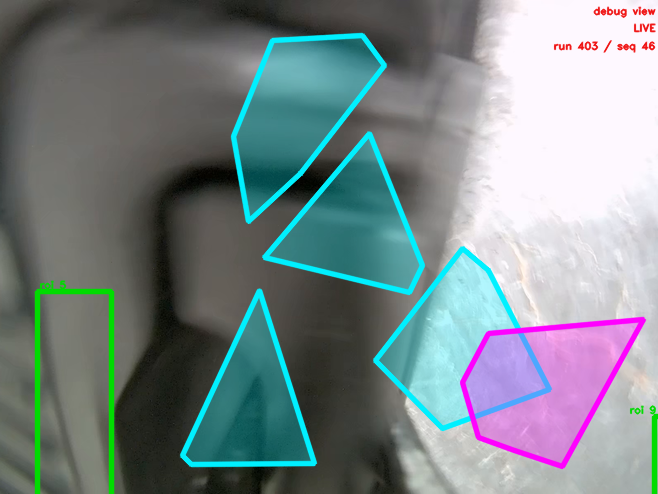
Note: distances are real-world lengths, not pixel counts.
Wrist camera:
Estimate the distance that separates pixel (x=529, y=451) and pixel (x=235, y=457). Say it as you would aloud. thirty-two centimetres
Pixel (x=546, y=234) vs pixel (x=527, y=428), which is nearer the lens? pixel (x=546, y=234)
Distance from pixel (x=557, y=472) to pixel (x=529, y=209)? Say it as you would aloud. twenty-four centimetres
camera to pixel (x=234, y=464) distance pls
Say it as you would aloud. six centimetres
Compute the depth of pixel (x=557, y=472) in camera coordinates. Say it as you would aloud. twenty-seven centimetres
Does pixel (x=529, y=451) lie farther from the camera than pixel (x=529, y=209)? yes
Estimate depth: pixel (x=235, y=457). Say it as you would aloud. six centimetres
